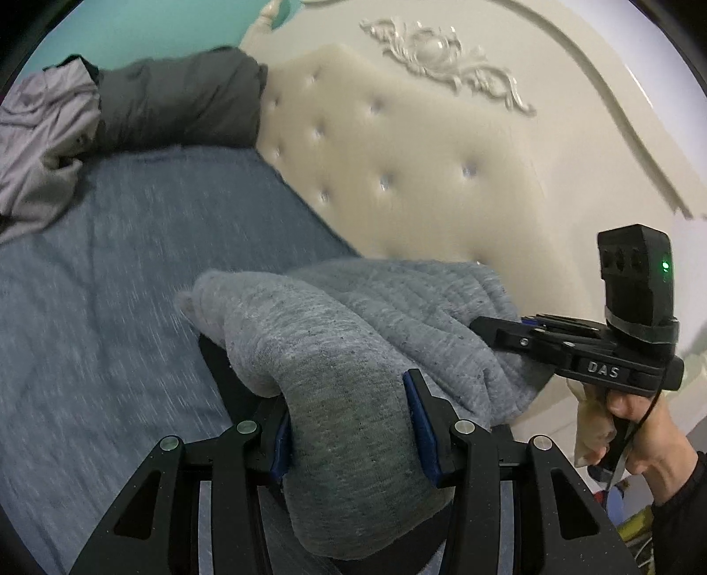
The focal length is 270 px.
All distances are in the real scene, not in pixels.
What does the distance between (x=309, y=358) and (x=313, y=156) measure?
1.689ft

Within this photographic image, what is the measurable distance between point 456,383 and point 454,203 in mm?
302

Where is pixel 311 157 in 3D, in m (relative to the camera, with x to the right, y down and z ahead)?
(-0.091, -0.288, 0.504)

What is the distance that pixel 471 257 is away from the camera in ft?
1.201

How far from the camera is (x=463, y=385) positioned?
13.6cm

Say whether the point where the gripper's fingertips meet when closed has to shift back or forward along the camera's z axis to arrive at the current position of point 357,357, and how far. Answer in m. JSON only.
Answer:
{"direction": "back", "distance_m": 0.035}

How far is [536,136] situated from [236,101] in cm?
60.5

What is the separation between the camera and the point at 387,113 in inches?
14.87

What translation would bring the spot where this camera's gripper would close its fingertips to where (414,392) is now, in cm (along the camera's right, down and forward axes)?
(2.2, 0.0, -3.8)

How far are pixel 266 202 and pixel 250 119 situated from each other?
25.9 centimetres

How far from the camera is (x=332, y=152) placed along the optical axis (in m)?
0.467

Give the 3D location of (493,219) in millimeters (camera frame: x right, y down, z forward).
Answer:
(192, -107, 330)

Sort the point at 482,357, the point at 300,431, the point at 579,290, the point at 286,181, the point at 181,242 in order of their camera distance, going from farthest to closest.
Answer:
the point at 286,181 > the point at 181,242 > the point at 579,290 > the point at 482,357 > the point at 300,431

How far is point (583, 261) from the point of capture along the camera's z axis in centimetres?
26.8

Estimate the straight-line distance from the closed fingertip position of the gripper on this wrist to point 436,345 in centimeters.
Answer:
5.0

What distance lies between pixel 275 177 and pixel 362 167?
0.766 ft

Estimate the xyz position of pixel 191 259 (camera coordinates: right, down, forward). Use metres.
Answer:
(-0.231, -0.051, 0.329)

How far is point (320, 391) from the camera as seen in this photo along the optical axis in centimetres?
8.8

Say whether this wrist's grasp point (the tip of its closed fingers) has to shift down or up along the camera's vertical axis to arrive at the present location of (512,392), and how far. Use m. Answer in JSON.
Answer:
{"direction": "down", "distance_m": 0.035}

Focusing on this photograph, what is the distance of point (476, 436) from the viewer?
6.9 centimetres

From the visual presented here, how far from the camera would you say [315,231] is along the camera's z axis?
1.601 ft

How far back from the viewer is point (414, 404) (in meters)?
0.088

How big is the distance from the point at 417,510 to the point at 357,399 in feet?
0.164

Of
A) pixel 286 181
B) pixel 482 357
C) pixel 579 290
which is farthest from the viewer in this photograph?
pixel 286 181

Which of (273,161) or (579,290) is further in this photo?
(273,161)

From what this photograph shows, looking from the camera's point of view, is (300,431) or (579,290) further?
(579,290)
